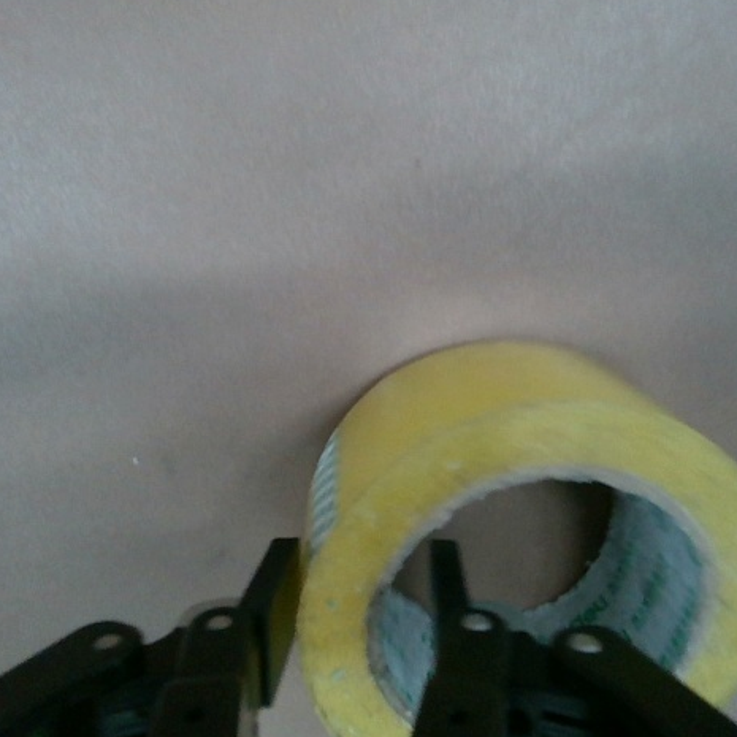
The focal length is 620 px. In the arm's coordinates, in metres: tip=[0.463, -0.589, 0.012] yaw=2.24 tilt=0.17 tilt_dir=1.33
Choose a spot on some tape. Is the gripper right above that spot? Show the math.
Tape: at (471, 422)
Going straight down, the gripper lands at: (362, 598)
Offset right in the picture ≈ 0.022 m
Offset up in the picture ≈ 0.057 m
Picture right, in the arm's axes = (cos(yaw), sin(yaw)) = (cos(2.24), sin(2.24)) = (-0.620, 0.784)
Picture up, in the arm's axes = (-sin(yaw), cos(yaw)) = (-0.784, -0.620)
Move = offset right × picture right + offset up × picture up = 0.022 × (-0.620, 0.784) + 0.057 × (-0.784, -0.620) = (-0.058, -0.018) m
New position = tip + move = (0.463, -0.589) + (-0.058, -0.018) = (0.405, -0.607) m
Distance to move = √((-0.058)² + (-0.018)²) = 0.061 m
Lined up (within 0.02 m)? 0.061 ≥ 0.02, so no
